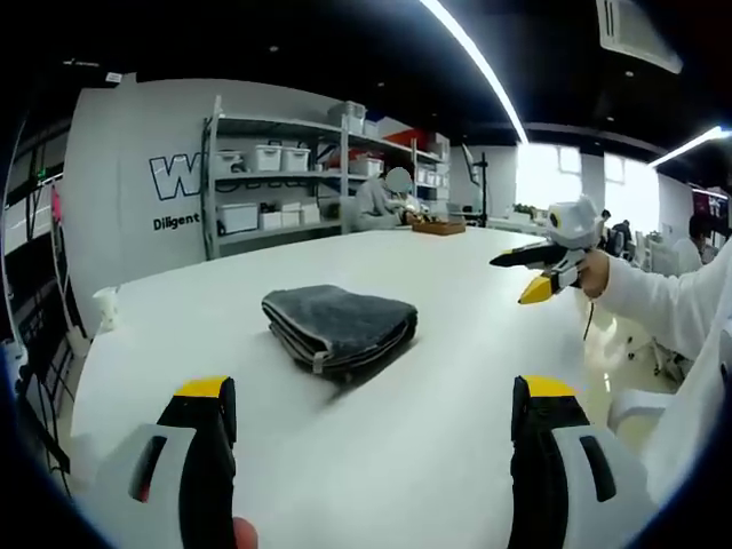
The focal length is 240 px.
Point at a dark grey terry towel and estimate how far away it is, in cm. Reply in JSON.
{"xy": [332, 328], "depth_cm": 28.4}
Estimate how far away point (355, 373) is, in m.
0.288
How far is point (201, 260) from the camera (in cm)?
220.2
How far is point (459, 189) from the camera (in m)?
5.827
